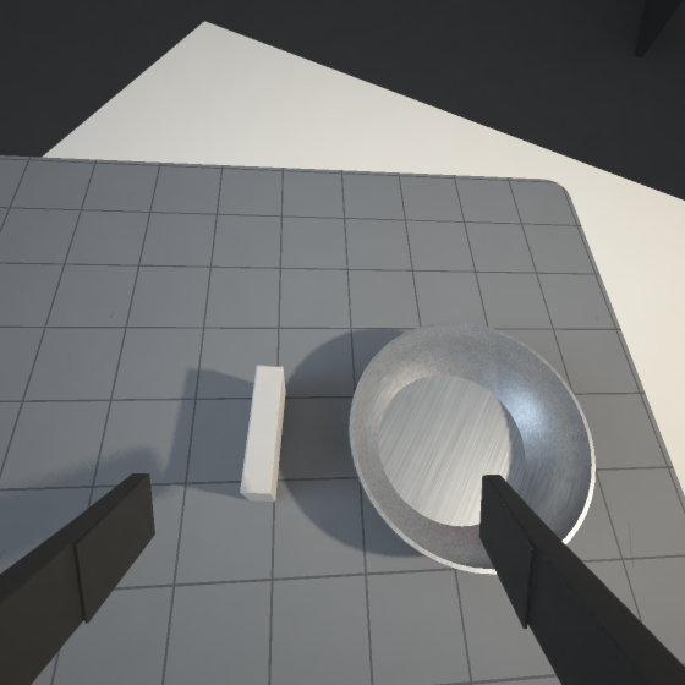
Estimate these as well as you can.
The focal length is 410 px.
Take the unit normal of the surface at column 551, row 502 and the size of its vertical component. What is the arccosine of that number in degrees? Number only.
55
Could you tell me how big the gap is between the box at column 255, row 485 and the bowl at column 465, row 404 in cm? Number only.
3.3
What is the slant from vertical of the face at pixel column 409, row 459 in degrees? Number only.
90
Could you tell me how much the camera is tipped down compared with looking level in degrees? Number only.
64
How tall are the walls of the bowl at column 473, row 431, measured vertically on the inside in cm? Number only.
3.0
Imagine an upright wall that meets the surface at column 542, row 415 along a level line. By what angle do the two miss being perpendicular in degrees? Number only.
53
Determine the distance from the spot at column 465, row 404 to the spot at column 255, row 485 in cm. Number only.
12.3
